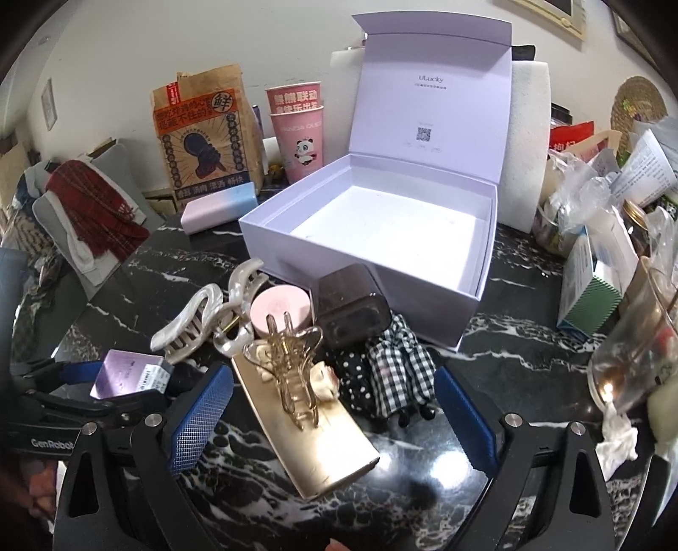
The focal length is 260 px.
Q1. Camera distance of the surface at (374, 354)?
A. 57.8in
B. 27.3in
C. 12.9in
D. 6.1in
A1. D.

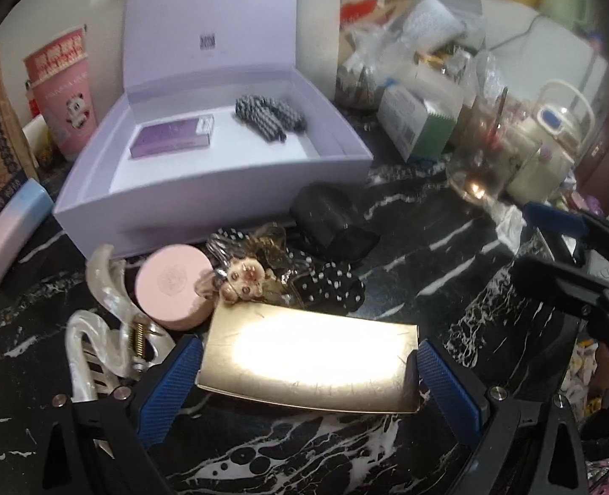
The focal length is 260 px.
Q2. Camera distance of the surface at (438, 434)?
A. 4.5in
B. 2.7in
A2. A.

